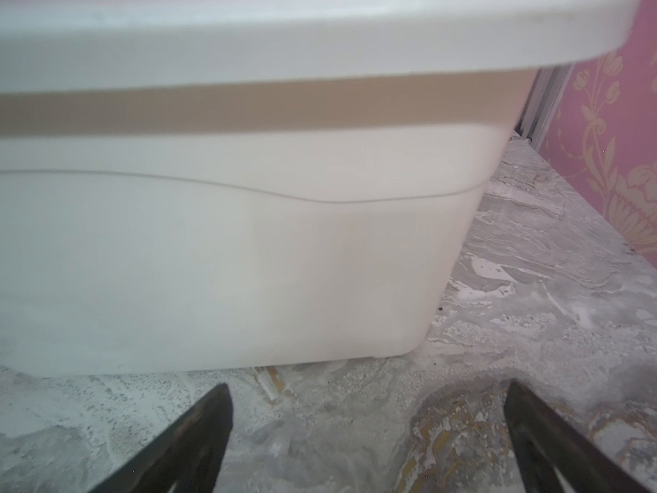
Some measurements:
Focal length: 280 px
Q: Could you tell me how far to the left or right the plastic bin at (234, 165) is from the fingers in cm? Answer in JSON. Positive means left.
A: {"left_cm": 3}
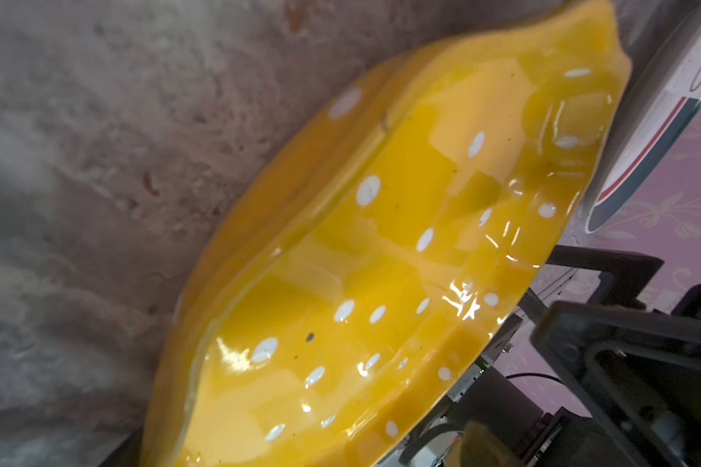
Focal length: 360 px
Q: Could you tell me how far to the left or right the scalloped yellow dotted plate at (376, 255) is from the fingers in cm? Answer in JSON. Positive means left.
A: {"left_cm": -2}
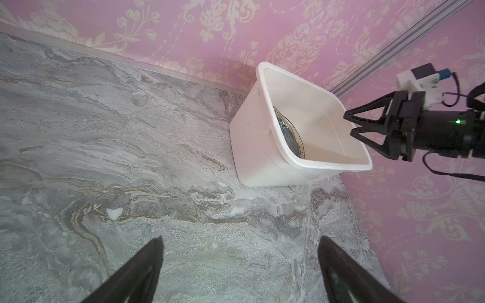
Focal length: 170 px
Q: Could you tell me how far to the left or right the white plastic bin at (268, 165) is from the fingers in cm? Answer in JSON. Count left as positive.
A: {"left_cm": -6}
